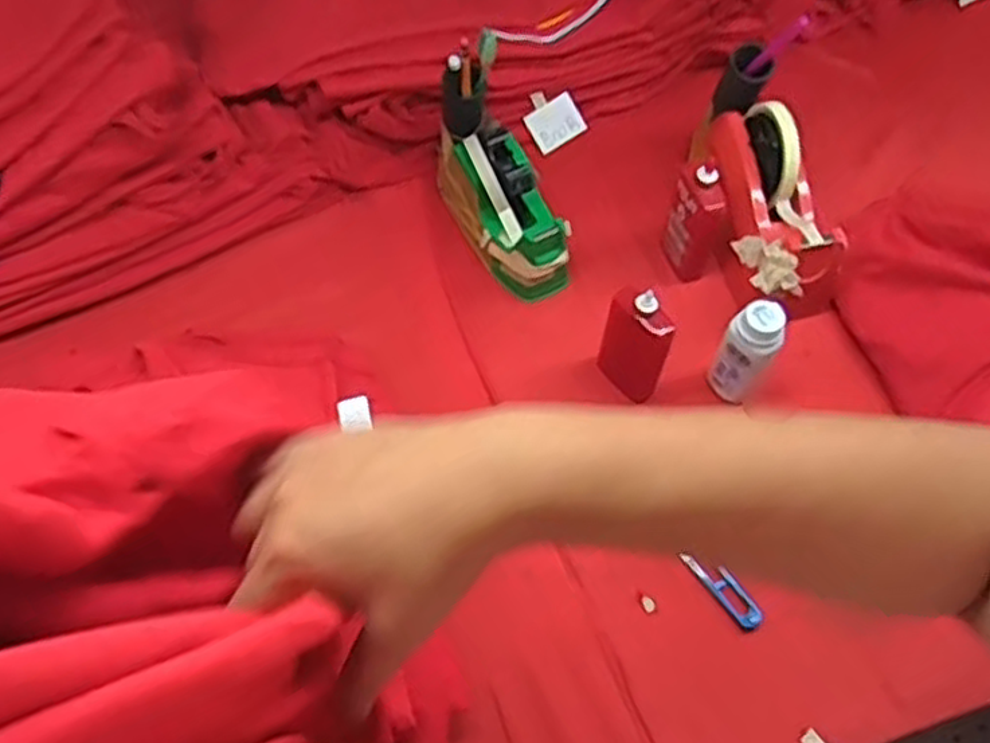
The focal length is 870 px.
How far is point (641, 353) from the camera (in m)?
0.718
